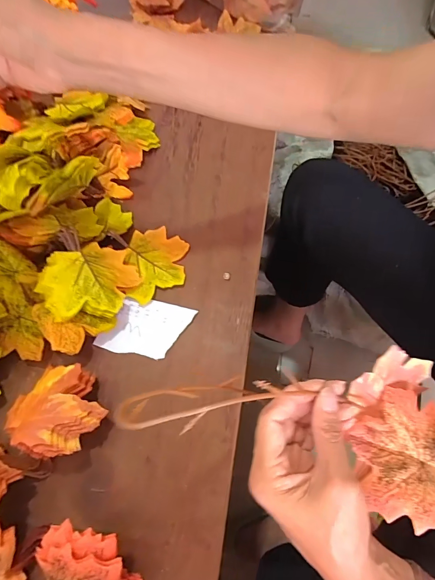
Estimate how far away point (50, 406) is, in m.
0.31
